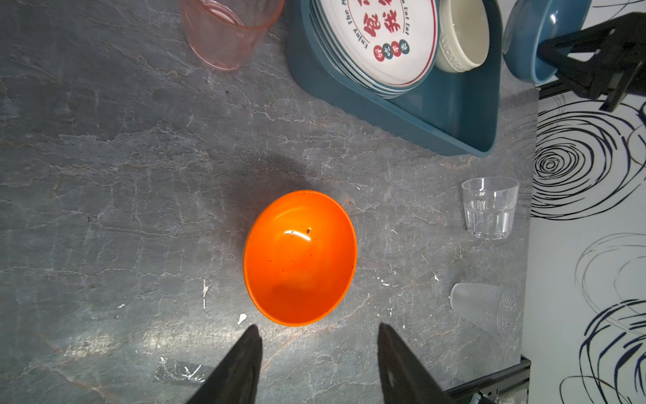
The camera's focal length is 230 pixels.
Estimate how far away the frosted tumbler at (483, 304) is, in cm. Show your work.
Physical size ~ 6.7 cm
Edges: (476, 325), (491, 285)
Size in pixels = sqrt((491 - 476)**2 + (325 - 285)**2) = 43 px
Distance from the camera = focal length * physical size / size in pixels = 230 * 6.7 / 43 = 35.8 cm
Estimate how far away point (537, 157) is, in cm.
67.9
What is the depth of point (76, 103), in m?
0.168
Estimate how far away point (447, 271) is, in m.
0.415
